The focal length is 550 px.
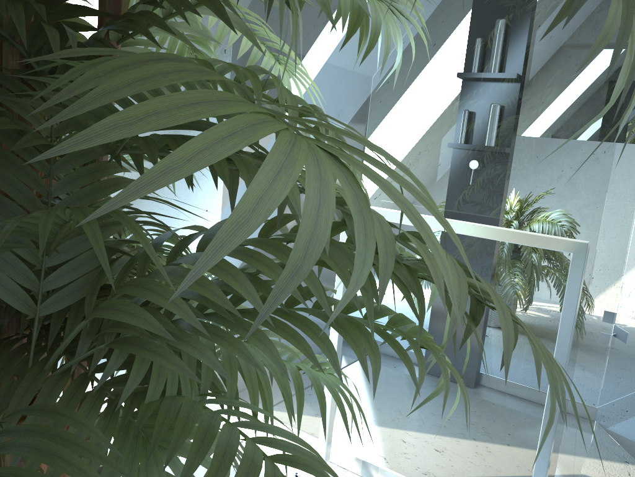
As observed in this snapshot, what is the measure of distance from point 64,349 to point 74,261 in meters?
0.09

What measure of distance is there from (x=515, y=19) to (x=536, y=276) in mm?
641

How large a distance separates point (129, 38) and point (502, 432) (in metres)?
1.37

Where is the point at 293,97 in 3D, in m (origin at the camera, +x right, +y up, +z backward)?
(-0.02, 0.13, -0.50)

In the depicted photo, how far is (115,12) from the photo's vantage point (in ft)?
1.65

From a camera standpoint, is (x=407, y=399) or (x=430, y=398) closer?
(x=430, y=398)

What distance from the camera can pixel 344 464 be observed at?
177 centimetres

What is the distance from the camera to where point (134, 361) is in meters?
0.44

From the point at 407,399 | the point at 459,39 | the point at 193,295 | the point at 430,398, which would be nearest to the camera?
the point at 193,295

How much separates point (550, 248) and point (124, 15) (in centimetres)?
105

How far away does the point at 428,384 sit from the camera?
5.20 ft

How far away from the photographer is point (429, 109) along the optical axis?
59.4 inches

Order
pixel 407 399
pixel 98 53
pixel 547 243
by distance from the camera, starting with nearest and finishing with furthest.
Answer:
pixel 98 53
pixel 547 243
pixel 407 399

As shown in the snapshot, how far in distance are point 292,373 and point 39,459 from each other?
0.85 feet

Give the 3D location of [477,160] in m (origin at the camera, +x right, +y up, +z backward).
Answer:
(0.42, 0.20, -1.45)

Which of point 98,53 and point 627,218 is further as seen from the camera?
point 627,218

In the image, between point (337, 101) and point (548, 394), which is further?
point (337, 101)

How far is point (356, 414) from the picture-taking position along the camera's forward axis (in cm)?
173

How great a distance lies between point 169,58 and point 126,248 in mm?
362

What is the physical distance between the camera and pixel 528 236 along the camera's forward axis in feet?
4.16

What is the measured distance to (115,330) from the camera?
42 cm

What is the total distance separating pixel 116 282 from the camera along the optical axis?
45 cm

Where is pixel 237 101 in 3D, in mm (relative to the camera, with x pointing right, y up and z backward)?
(-29, 49, -197)
